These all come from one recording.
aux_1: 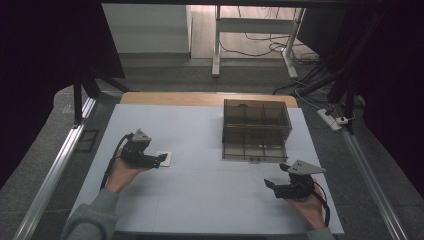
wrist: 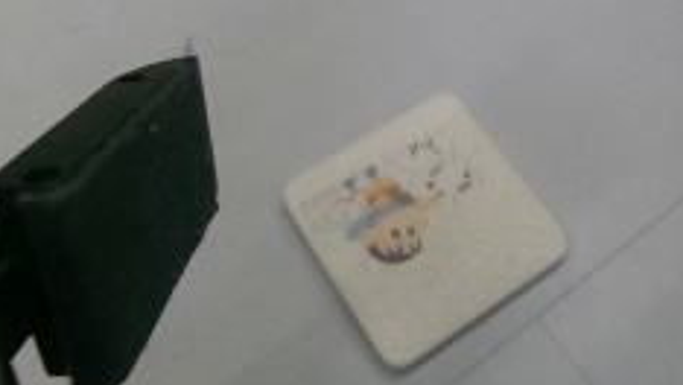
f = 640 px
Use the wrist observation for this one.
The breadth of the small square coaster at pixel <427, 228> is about 5.6 cm.
